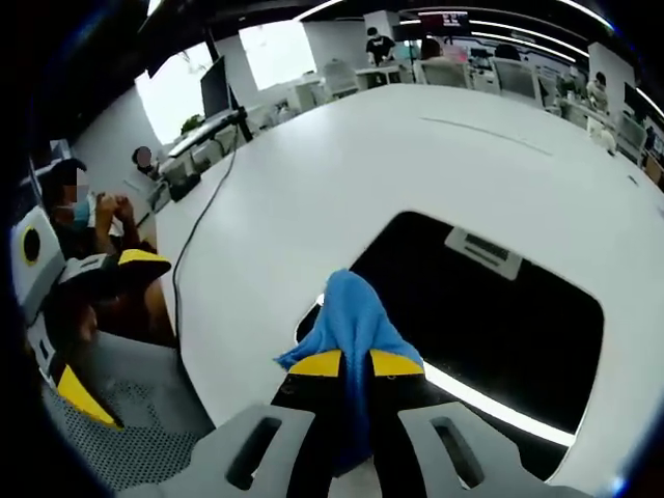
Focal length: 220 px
**Of the two, the surface at (203, 286) and the cloth at (351, 311), which is closest to the camera?**
the cloth at (351, 311)

**Report the depth value at the surface at (214, 233).**
10.5 in

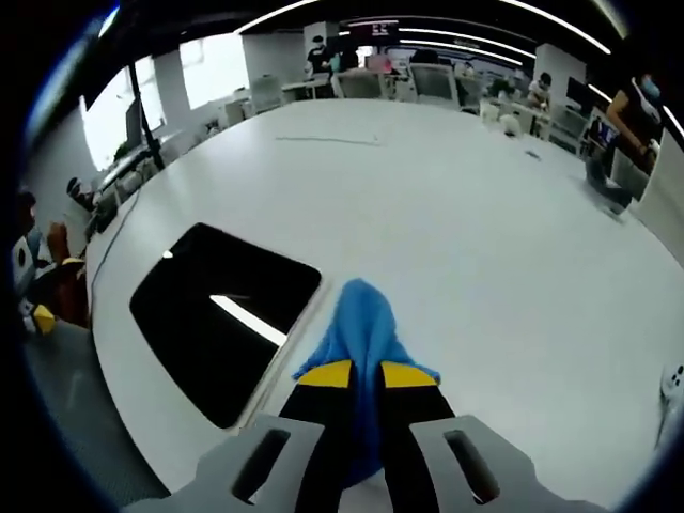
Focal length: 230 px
**Of the two, the blue cloth at (361, 326) and the surface at (192, 131), which is closest to the camera?**
the blue cloth at (361, 326)

**Report the depth value at the surface at (353, 67).**
56.1 in

